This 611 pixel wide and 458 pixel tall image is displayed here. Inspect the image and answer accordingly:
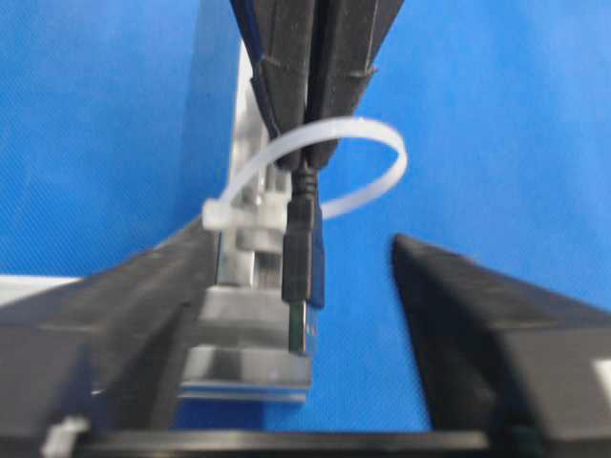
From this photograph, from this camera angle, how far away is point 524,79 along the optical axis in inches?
10.18

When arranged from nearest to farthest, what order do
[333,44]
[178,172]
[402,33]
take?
[333,44]
[178,172]
[402,33]

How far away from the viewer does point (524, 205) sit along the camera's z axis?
0.230 meters

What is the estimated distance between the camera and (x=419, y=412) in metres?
0.193

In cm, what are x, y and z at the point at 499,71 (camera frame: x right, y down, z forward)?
(8.8, -6.6, 26.0)

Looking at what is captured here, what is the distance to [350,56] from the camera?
5.36 inches

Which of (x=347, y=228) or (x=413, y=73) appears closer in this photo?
(x=347, y=228)

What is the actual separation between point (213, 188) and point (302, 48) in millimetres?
98

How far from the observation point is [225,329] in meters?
0.172

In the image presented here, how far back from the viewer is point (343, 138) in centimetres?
23.8

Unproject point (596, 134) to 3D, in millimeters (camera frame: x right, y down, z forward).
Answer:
(124, -37, 248)

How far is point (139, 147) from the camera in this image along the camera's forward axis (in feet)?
0.752

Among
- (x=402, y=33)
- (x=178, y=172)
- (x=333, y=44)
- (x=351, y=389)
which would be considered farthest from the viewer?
(x=402, y=33)

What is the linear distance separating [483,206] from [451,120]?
0.040 metres

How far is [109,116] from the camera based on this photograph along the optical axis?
234 mm

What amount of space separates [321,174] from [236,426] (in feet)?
0.316

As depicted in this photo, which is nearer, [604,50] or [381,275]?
[381,275]

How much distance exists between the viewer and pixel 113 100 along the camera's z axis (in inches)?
9.36

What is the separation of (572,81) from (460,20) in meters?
0.055

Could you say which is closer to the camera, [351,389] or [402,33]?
[351,389]

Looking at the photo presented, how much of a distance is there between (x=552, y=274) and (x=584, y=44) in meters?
0.118

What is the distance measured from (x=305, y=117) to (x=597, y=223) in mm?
140

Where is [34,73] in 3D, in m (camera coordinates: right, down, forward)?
(-0.103, -0.060, 0.240)
